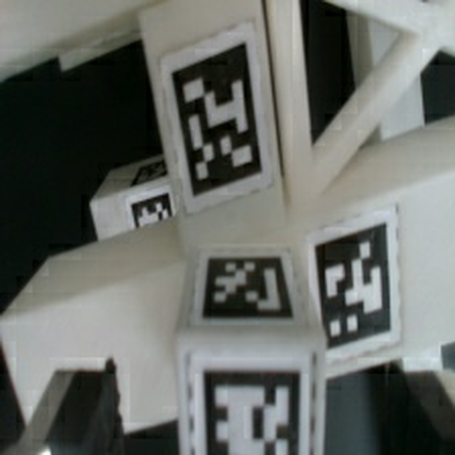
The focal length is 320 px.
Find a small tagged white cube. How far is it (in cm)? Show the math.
Pixel: (250, 364)
Edge pixels: (177, 350), (321, 350)
Size in pixels = 321 − 177 = 144 px
Real size ≈ 2.9 cm
Depth = focal length × real size ÷ size in pixels = 320 × 2.9 ÷ 144 = 6.4 cm
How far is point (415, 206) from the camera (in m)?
0.088
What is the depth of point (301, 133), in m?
0.090
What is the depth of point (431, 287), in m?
0.093
